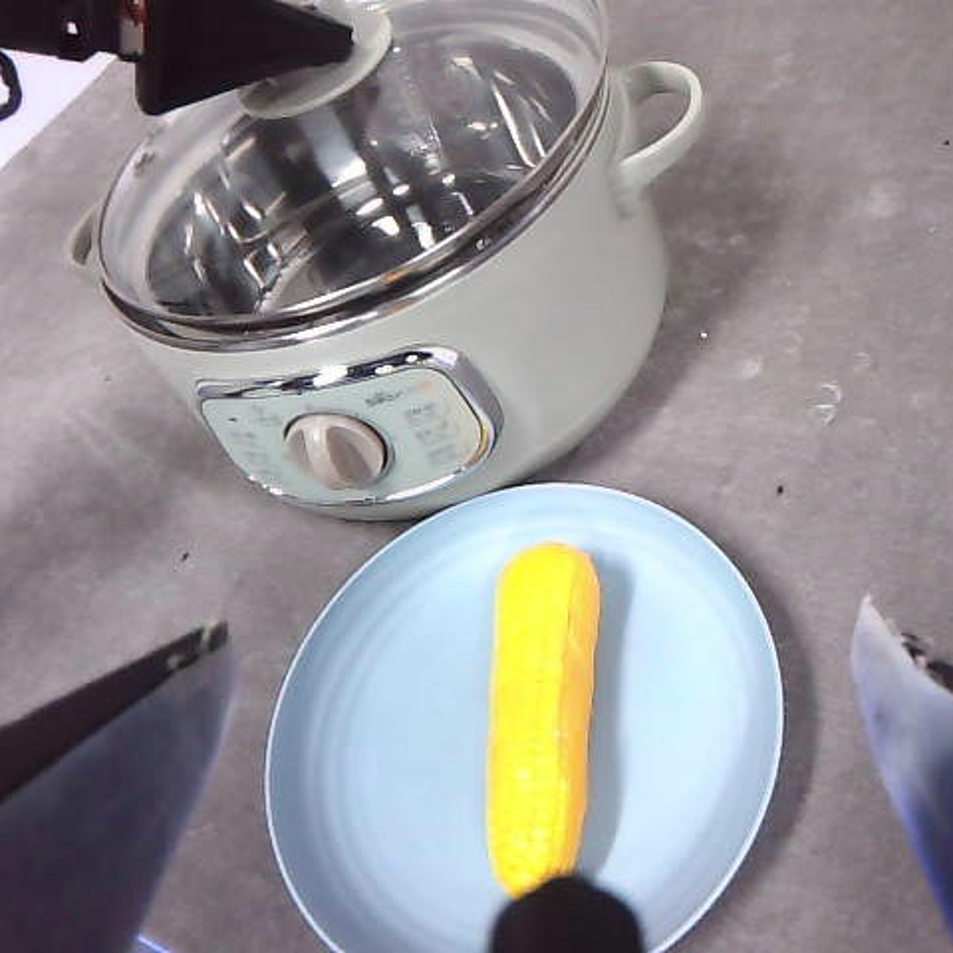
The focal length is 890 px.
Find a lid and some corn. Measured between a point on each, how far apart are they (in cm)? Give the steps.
Lid: at (290, 197), depth ≈ 48.3 cm
Corn: at (546, 590), depth ≈ 34.3 cm
Offset across the image ≈ 23.8 cm
Depth offset = 48.3 − 34.3 = 14.0 cm
Total distance = √(offset across the image² + depth offset²) = √(23.8² + 14.0²) = 27.6 cm
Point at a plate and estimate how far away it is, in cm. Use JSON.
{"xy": [380, 725], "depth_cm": 36.7}
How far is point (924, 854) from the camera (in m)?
0.114
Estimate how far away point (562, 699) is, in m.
0.321
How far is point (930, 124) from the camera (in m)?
0.499
